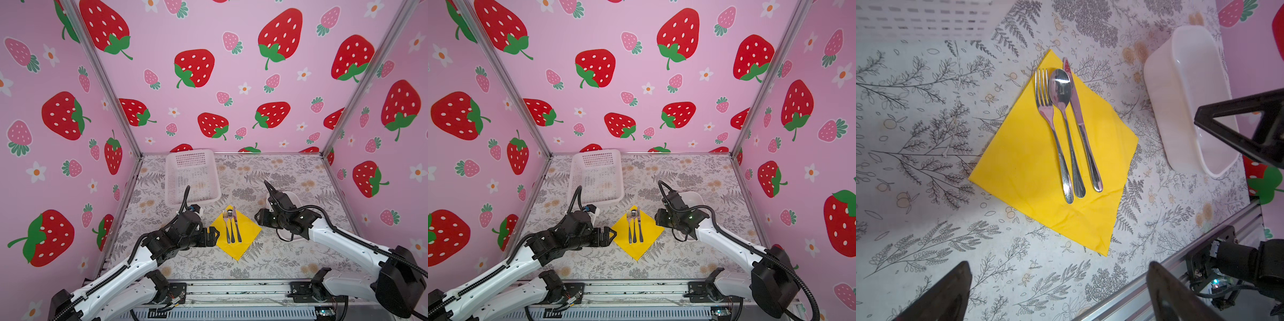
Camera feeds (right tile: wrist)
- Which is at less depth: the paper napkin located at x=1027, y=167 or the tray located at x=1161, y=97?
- The paper napkin.
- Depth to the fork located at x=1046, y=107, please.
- 24.0 centimeters.
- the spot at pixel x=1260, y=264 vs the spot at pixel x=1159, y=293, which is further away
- The spot at pixel x=1260, y=264.
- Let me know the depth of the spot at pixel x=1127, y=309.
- 27.5 centimeters.
